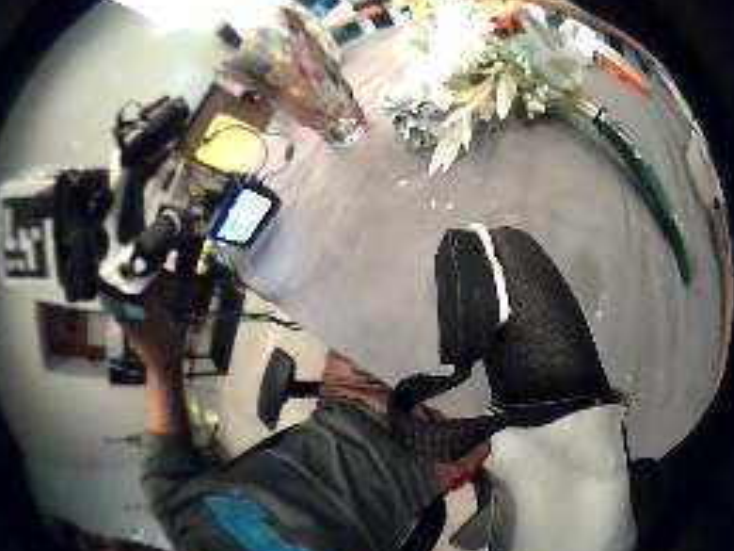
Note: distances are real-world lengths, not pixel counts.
What is the distance between point (343, 439) and point (348, 380), measured point to point?
=> ~11.1 centimetres
What is the distance between point (359, 380) and point (365, 428), measured point to point?
=> ~8.7 centimetres
In terms of distance from the camera, does point (359, 380) exceed point (343, 439)? Write 1 for yes and 0 for no.
=> 1
is point (365, 428) nearer to camera compared to point (348, 380)
Write 1 for yes and 0 for no.
=> 1
